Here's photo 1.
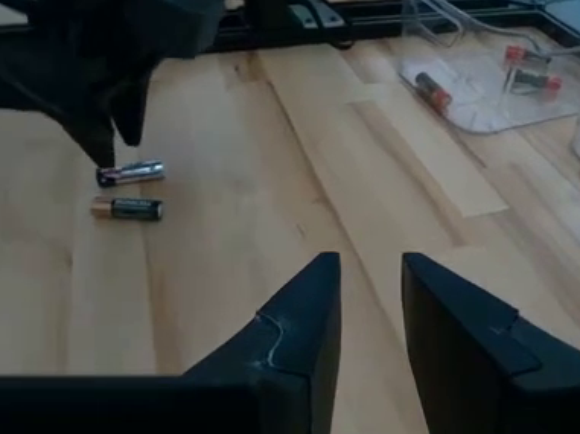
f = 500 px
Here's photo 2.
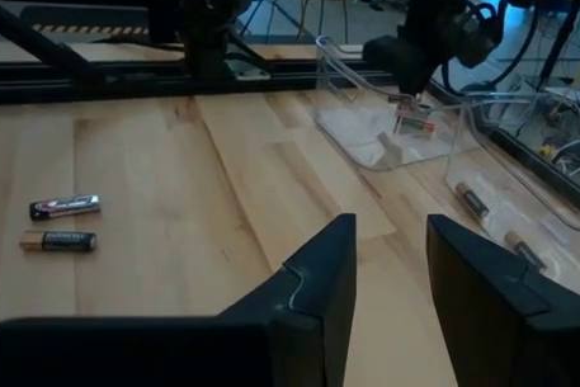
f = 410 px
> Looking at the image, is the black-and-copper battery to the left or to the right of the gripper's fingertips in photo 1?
left
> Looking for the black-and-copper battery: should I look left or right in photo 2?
left
